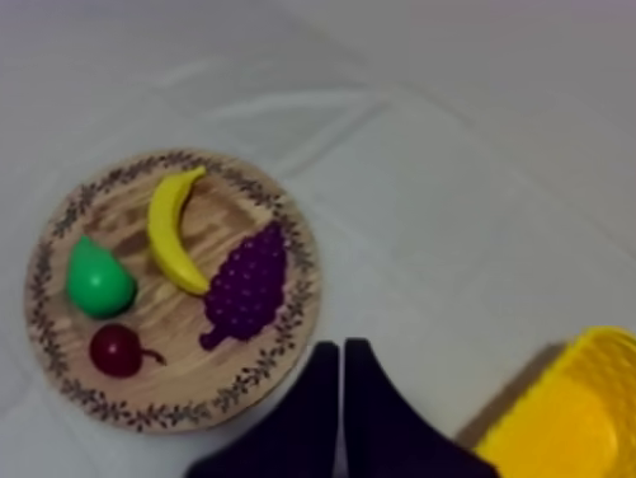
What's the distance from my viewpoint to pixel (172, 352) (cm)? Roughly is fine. 43
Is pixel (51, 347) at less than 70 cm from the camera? yes
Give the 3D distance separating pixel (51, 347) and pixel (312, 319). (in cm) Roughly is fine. 26
